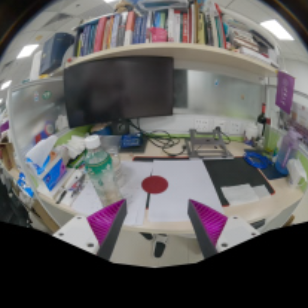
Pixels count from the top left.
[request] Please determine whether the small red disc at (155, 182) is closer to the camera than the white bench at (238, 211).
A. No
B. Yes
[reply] A
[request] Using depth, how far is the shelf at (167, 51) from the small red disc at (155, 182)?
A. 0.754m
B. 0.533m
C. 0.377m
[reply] B
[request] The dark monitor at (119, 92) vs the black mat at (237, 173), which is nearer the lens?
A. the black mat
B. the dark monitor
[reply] A
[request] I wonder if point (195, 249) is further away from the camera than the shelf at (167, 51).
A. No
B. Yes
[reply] B
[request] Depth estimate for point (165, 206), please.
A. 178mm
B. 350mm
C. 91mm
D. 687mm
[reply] B
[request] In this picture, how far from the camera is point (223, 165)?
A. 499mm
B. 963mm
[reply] A
